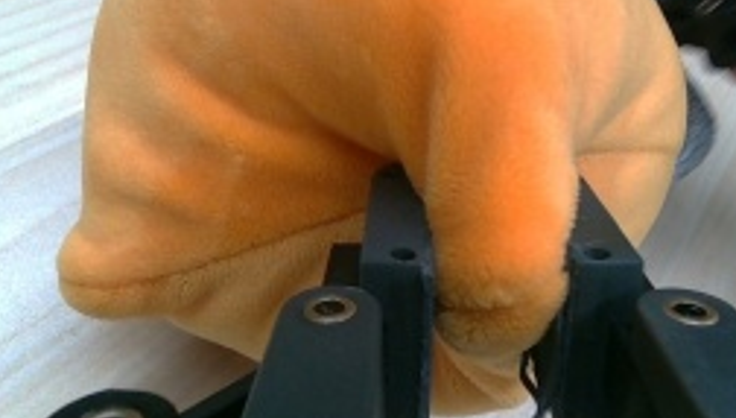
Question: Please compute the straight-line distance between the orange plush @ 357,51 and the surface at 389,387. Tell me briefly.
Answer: Roughly 4.3 cm in a straight line.

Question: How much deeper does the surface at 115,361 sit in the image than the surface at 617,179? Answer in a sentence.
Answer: The surface at 115,361 is 4.6 cm farther back.

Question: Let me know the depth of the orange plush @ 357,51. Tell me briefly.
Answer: Maybe 8.3 cm.

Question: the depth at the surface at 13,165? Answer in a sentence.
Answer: The surface at 13,165 sits about 17.4 cm away.

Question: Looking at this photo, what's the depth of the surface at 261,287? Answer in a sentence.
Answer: The camera is 10.9 cm from the surface at 261,287.

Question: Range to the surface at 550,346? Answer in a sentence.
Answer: That's 8.0 cm.

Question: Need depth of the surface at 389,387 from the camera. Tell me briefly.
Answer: Depth: 8.1 cm.

